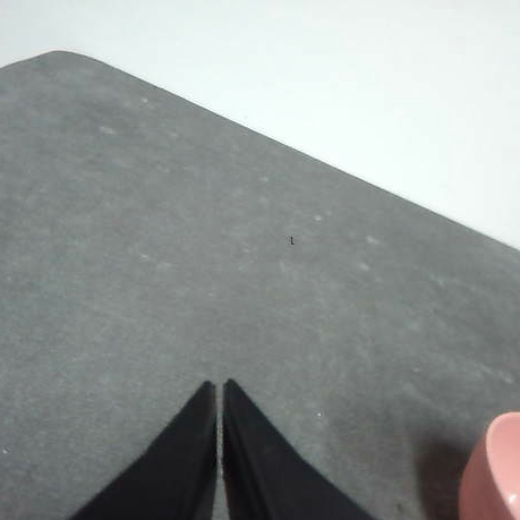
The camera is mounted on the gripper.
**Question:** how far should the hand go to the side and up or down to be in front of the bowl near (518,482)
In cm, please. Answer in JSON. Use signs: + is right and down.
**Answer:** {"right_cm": 16.7, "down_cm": 14.2}

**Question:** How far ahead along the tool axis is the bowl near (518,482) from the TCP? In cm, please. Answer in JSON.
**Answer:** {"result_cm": 12.7}

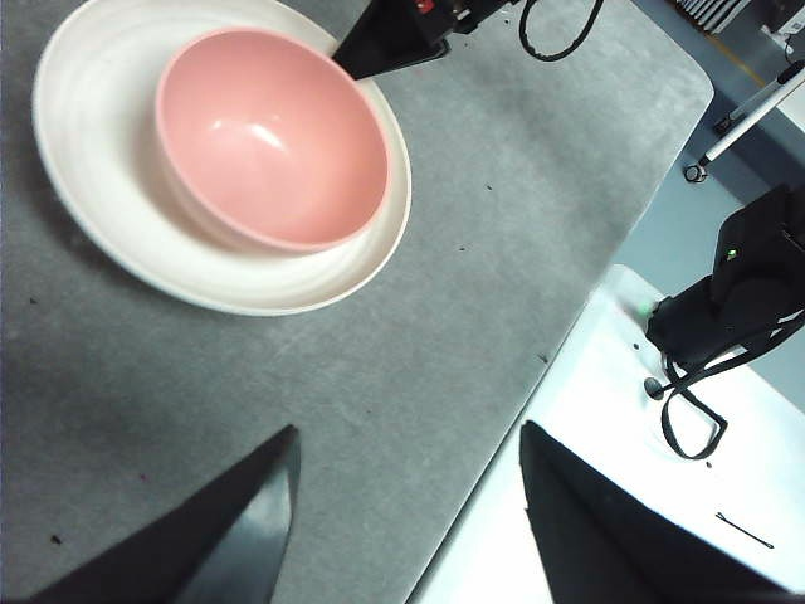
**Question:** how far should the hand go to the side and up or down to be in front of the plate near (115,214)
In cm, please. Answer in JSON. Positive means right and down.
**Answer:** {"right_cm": -16.4, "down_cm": -0.6}

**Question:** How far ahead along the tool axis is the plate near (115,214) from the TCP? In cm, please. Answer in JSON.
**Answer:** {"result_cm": 20.7}

